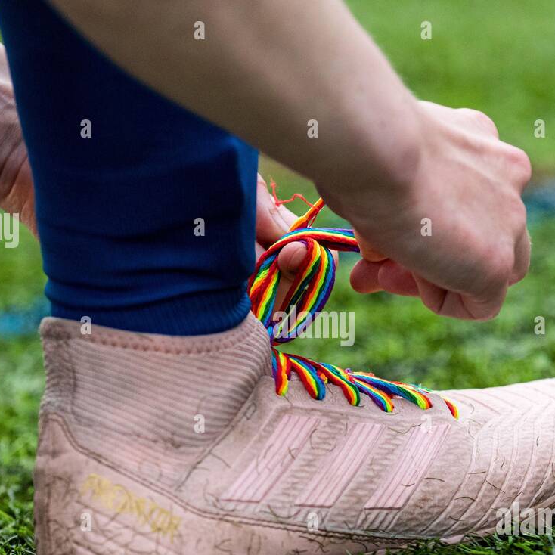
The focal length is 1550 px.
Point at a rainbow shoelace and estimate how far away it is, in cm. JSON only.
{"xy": [308, 310], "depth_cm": 78.5}
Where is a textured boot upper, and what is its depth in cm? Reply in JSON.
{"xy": [317, 442], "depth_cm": 72.4}
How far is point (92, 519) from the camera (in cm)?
68.4
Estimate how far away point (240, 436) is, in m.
0.709
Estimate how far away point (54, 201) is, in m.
0.672
